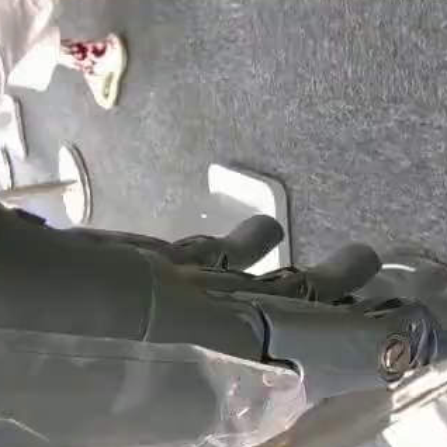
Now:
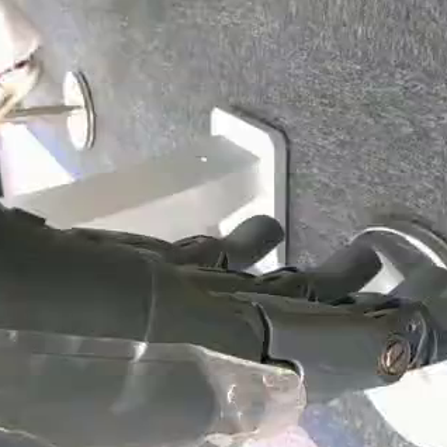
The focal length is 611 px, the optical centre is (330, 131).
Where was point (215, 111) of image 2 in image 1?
[212, 168]
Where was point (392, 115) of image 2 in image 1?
[389, 151]
